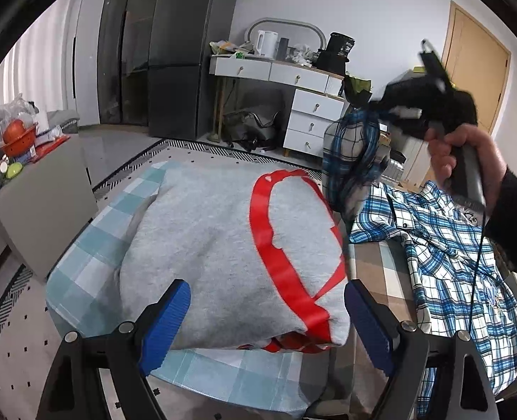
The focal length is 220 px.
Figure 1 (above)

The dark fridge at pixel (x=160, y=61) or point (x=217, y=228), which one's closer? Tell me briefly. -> The closer one is point (x=217, y=228).
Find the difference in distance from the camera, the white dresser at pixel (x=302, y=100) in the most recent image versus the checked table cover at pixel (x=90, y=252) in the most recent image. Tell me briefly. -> 934 mm farther.
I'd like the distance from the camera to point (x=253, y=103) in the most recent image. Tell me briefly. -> Depth: 1620 mm.
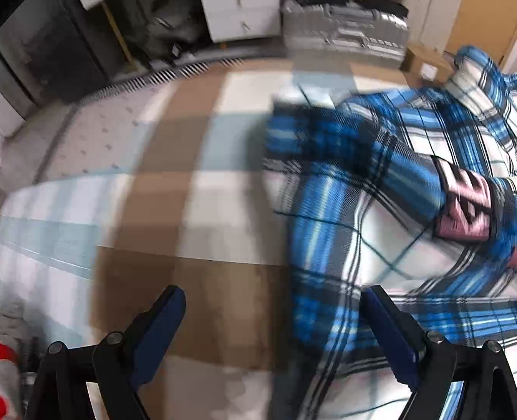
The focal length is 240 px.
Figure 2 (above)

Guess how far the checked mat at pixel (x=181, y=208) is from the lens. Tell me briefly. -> Close to 144 mm.
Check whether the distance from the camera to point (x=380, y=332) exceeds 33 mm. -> yes
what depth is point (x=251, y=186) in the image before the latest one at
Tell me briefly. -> Point (x=251, y=186) in the image before the latest one sits about 204 mm away.
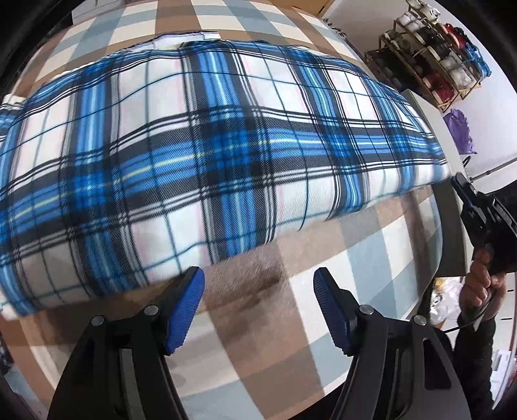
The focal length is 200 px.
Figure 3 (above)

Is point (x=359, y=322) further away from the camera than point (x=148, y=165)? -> no
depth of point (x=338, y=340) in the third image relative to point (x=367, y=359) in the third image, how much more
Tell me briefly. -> Around 28 mm, I think.
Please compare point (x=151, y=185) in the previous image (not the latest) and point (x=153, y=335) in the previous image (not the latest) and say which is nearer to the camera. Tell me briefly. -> The nearer one is point (x=153, y=335) in the previous image (not the latest).
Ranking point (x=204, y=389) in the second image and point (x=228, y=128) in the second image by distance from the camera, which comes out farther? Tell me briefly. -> I'd go with point (x=228, y=128) in the second image.
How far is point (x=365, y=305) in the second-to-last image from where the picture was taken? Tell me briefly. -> Somewhere near 95 mm.
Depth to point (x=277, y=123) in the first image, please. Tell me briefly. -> Estimated at 1461 mm.
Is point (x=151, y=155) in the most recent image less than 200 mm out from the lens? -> yes
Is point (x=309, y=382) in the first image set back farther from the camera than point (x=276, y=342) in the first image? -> yes
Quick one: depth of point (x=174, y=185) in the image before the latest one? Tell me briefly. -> It's roughly 153 mm from the lens.
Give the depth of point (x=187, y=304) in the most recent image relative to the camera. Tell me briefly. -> Roughly 89 mm from the viewpoint.
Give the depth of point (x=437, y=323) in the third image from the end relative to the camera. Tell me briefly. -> Looks like 222 mm.
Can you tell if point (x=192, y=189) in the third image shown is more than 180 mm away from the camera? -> no
